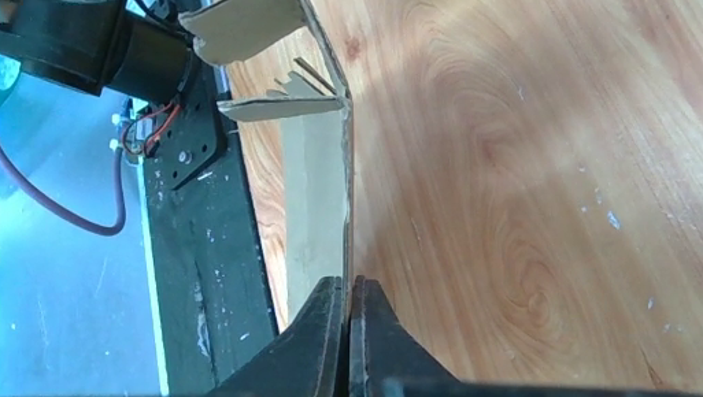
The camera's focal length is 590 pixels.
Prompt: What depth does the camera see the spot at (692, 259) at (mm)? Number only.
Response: 228

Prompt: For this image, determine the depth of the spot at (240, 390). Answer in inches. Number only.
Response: 3.1

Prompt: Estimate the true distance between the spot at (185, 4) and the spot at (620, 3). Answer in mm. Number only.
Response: 365

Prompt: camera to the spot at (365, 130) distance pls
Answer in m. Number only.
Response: 0.358

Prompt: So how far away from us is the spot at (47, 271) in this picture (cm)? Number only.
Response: 61.5

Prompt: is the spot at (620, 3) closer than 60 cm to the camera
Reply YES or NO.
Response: YES

